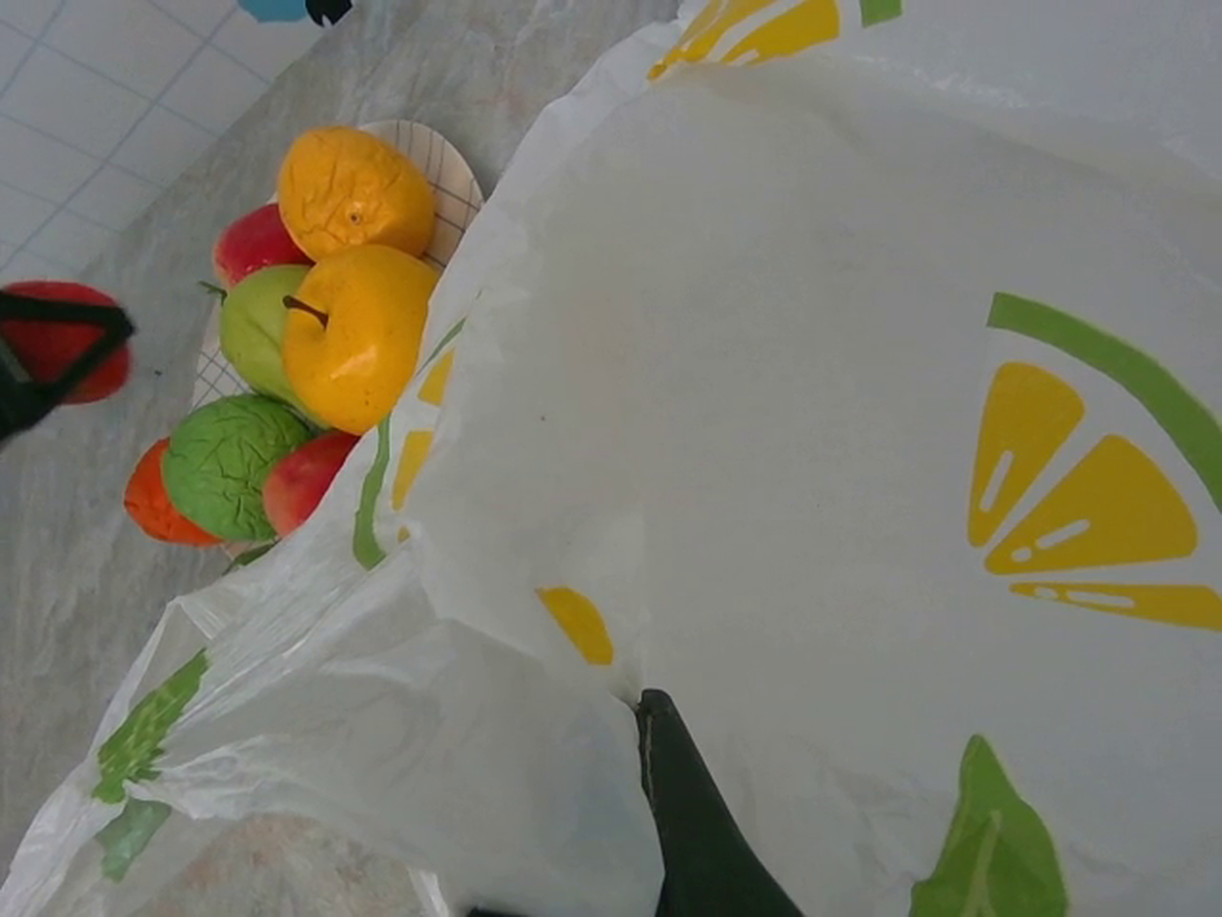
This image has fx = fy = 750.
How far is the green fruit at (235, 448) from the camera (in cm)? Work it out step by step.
Real size ≈ 6.6 cm
Edges: (206, 530), (255, 395)
Size in pixels = sqrt((255 - 206)^2 + (530 - 395)^2) = 144 px
Distance from the camera = focal length * real size / size in pixels = 750 * 6.6 / 144 = 34.4 cm
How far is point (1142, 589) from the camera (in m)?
0.196
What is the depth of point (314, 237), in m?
0.341
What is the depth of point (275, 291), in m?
0.339
